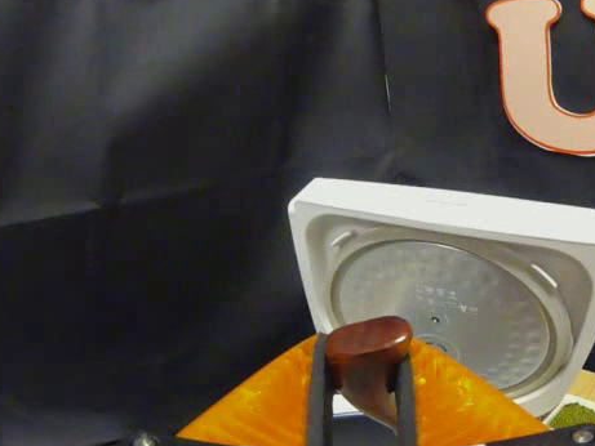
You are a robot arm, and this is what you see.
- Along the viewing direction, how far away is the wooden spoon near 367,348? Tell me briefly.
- The camera is 12.7 cm from the wooden spoon near 367,348.
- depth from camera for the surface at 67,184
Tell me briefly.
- Approximately 70.1 cm.
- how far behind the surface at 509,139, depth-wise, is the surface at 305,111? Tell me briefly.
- Depth difference is 25.4 cm.
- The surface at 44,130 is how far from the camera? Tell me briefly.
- Estimated at 66.0 cm.
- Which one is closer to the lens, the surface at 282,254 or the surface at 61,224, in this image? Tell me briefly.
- The closer one is the surface at 61,224.
